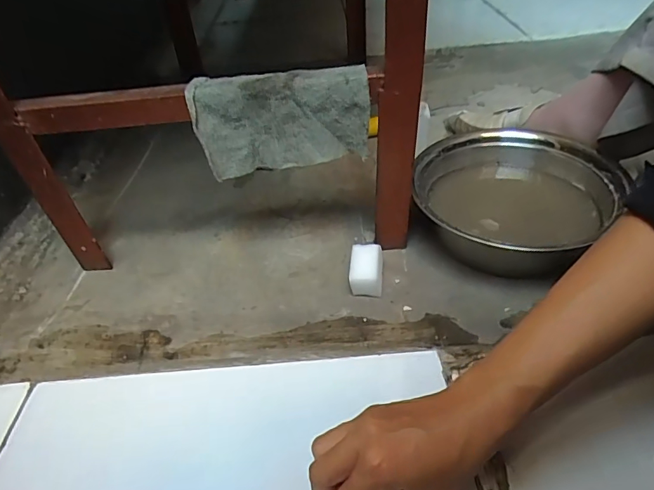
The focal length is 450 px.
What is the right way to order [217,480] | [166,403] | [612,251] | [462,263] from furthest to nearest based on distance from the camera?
[462,263], [166,403], [217,480], [612,251]

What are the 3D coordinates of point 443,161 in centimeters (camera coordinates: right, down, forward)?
(14.9, -10.7, 57.9)

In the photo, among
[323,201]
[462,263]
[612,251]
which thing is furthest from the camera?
[323,201]

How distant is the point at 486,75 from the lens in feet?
2.991

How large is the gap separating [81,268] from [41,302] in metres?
0.057

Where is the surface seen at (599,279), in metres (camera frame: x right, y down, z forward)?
(0.187, 0.024, 0.314)

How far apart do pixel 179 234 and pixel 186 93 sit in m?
0.238

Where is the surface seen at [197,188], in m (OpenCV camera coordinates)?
(-0.188, -0.082, 0.653)

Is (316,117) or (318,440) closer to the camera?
(318,440)

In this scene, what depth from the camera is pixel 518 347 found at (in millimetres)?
322

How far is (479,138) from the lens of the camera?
593 millimetres

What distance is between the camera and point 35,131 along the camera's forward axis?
1.427 ft

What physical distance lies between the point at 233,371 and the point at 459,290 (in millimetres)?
254

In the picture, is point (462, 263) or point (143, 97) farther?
point (462, 263)

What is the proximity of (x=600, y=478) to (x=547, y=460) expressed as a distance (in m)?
0.036

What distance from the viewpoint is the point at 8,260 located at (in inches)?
24.22

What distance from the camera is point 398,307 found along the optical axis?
48.4cm

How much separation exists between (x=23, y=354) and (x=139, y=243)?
0.183 m

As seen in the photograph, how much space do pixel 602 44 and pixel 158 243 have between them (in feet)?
3.174

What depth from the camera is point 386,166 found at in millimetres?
481

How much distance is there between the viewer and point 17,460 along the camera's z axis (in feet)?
1.275

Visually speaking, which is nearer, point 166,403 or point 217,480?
point 217,480

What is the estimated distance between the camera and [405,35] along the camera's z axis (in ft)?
1.247
